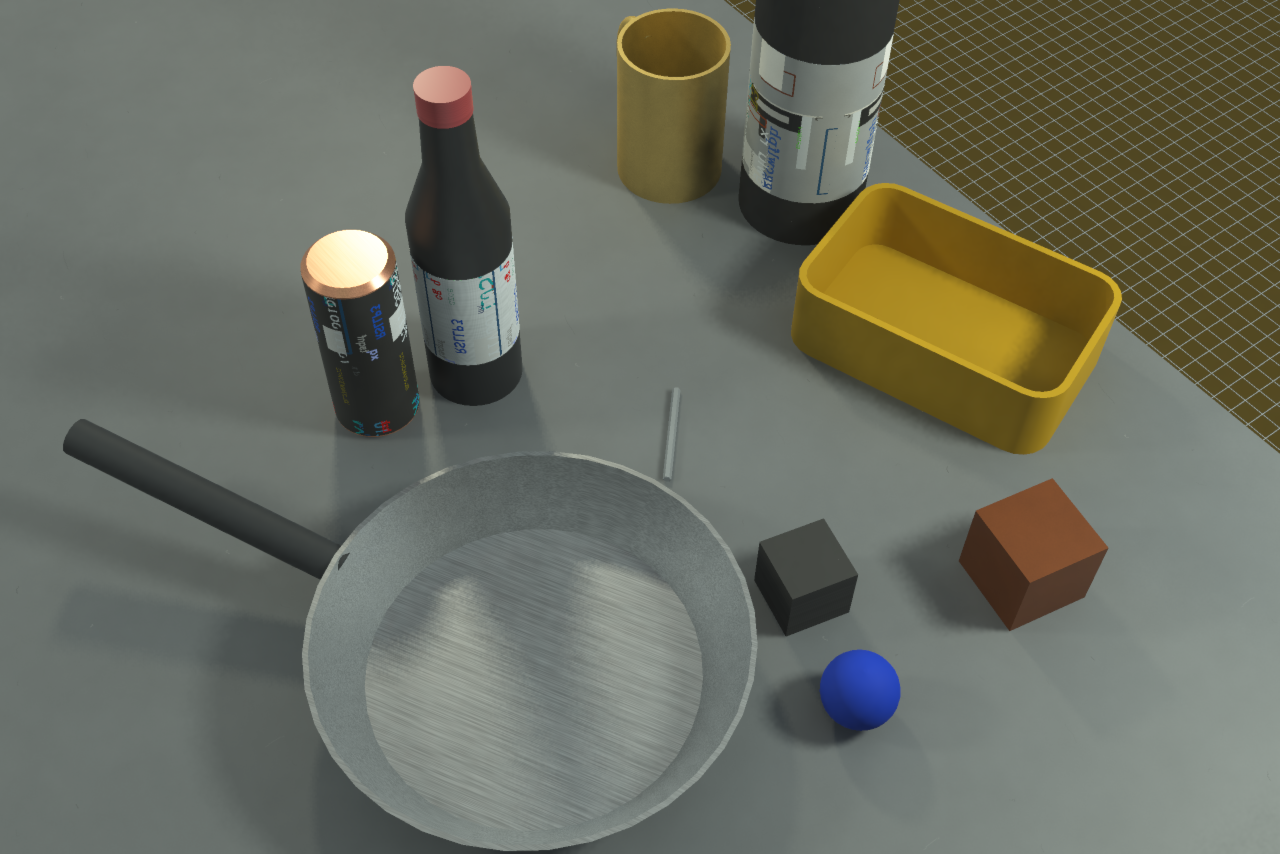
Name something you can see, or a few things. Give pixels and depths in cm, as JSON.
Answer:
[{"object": "bottle", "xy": [461, 250], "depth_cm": 81.7}, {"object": "can", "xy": [361, 331], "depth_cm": 82.9}]

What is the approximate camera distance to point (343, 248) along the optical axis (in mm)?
823

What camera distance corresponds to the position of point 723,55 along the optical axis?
3.259 ft

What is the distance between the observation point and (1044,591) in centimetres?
80.9

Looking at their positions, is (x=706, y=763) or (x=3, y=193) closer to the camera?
(x=706, y=763)

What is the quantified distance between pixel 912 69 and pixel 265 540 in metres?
1.770

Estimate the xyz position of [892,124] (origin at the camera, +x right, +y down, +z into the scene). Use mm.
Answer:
(388, -465, 2249)

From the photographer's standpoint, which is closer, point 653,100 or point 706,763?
point 706,763

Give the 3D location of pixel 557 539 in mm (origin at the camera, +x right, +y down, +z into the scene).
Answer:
(-49, 66, 860)

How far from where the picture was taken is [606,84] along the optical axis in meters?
1.120

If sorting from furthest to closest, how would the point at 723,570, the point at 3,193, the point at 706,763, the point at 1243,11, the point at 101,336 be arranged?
1. the point at 1243,11
2. the point at 3,193
3. the point at 101,336
4. the point at 723,570
5. the point at 706,763

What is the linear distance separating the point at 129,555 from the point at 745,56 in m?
0.600

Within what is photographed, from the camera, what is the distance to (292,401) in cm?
92.7

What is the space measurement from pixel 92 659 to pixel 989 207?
1.620 meters

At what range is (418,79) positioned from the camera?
30.08 inches

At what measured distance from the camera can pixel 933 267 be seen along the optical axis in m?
1.001

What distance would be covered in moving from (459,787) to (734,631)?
167 mm

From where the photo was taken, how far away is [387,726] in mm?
786
